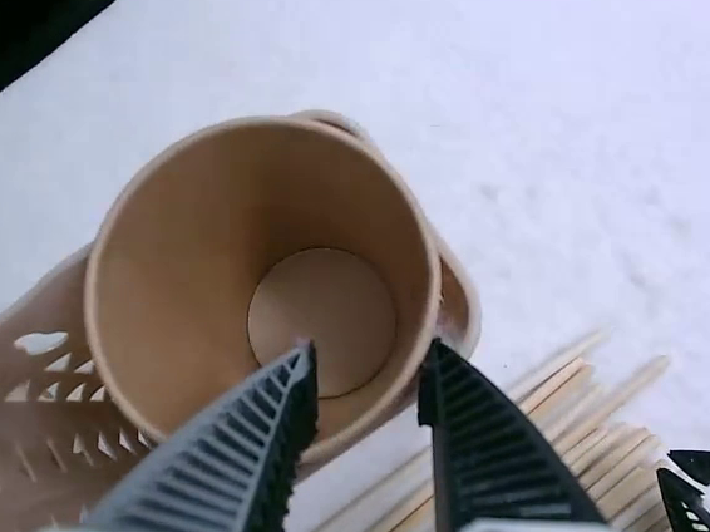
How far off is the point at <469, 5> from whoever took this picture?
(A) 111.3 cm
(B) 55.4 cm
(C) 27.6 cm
(C) 27.6 cm
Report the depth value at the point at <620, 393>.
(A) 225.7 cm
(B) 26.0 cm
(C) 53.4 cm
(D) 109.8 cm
(B) 26.0 cm
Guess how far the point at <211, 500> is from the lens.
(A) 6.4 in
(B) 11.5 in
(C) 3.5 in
(C) 3.5 in
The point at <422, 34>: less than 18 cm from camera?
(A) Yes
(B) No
(B) No
